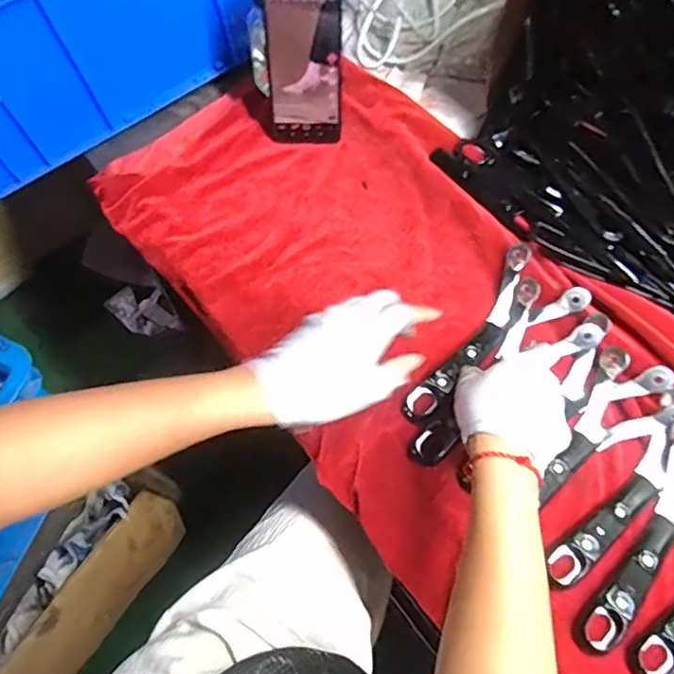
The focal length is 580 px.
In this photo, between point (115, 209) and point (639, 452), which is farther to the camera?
point (115, 209)

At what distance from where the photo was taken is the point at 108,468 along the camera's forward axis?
1.248 ft

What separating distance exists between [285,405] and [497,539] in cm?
16.2

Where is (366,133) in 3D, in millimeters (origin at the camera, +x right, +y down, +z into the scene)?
(34, -231, 654)

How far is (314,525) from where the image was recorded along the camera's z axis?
57.0 centimetres

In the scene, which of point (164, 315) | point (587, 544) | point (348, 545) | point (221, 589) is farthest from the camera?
point (164, 315)

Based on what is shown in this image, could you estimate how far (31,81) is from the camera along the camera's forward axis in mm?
573

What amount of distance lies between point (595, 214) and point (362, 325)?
0.295m

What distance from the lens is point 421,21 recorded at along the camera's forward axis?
739 millimetres

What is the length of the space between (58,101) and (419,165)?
1.276ft

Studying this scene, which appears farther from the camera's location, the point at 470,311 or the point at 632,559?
the point at 470,311

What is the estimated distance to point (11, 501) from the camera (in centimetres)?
34.7

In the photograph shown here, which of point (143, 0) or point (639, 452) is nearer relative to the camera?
point (639, 452)

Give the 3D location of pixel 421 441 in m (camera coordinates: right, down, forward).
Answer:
(0.074, 0.092, 0.512)

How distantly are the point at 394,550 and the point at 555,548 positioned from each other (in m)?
0.128

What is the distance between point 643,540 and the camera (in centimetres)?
48.4

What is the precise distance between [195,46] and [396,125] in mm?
247

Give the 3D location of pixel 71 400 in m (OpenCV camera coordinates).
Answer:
(-0.172, 0.041, 0.376)

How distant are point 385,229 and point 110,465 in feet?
1.194

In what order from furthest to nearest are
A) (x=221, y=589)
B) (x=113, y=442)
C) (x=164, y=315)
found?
1. (x=164, y=315)
2. (x=221, y=589)
3. (x=113, y=442)

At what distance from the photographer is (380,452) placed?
515 mm

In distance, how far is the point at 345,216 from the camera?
0.618 metres

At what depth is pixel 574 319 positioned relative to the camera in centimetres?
54.8
